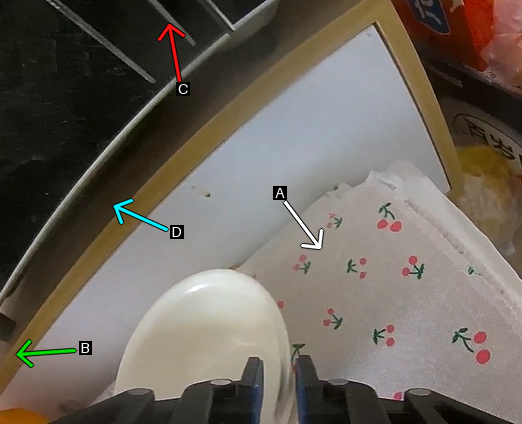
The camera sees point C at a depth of 132 millimetres.
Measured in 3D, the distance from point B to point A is 249 millimetres.
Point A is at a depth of 211 millimetres.
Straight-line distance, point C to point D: 125 millimetres.
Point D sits 221 millimetres from the camera.
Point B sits 242 millimetres from the camera.
